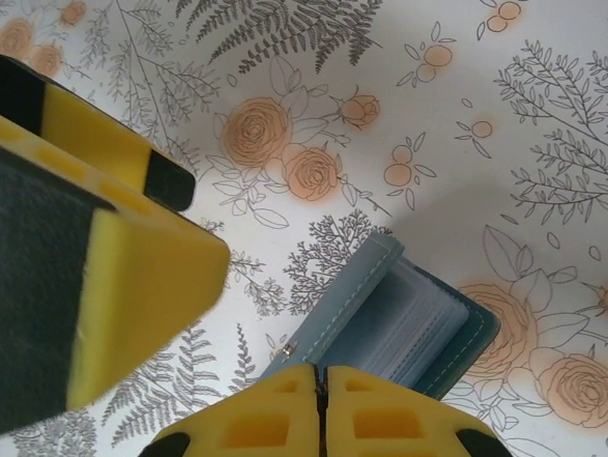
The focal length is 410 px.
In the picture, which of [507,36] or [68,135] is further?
[507,36]

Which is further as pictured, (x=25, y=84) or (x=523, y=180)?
(x=523, y=180)

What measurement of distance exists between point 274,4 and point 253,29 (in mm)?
18

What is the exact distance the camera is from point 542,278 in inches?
6.40

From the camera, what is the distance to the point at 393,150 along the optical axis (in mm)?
192

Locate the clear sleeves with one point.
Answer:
[423, 319]

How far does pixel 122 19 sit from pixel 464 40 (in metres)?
0.21

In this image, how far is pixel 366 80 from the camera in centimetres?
20.2

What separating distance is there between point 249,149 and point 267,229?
0.149ft

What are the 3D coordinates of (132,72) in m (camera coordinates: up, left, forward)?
(0.098, 0.107, 0.254)

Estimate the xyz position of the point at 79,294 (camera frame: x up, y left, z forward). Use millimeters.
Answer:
(-10, 34, 61)

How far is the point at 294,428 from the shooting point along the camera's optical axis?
0.06 m

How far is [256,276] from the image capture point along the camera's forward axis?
0.20m

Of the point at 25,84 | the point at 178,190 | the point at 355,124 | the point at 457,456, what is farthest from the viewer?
the point at 355,124

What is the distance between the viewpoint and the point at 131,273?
65mm

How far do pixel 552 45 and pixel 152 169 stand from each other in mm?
181

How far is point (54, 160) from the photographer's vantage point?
0.226 feet

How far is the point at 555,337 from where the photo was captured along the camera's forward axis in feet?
0.52
